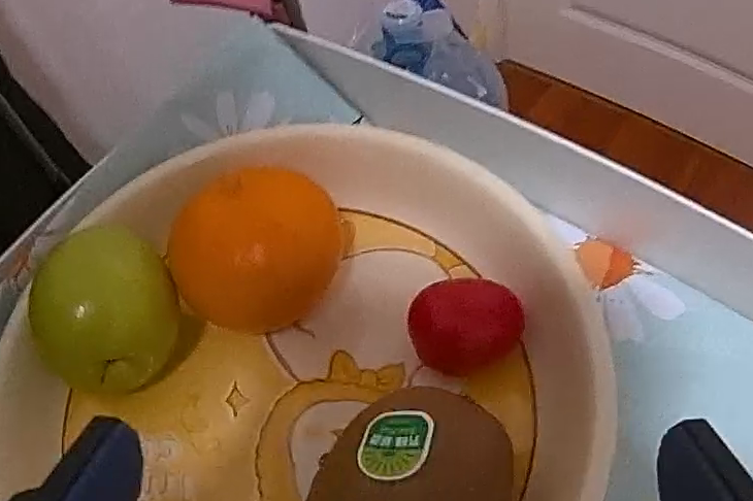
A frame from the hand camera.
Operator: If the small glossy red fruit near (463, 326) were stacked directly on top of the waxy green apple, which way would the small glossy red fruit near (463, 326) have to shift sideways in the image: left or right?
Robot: left
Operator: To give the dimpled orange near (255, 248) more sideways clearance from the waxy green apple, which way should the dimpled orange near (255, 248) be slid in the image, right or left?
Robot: right
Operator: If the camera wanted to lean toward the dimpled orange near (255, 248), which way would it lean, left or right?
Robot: left
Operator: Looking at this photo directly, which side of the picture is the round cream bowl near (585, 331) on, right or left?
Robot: right
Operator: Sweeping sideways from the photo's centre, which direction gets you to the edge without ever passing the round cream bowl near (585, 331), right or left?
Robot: left
